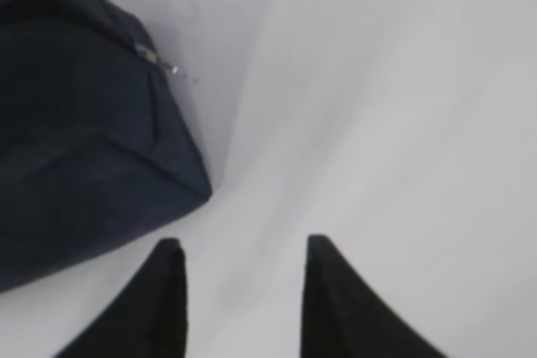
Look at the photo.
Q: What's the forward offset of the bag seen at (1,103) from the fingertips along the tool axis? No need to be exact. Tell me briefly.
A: 5 inches from the fingertips.
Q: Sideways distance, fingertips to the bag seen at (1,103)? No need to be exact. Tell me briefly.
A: Close to 4 inches left.
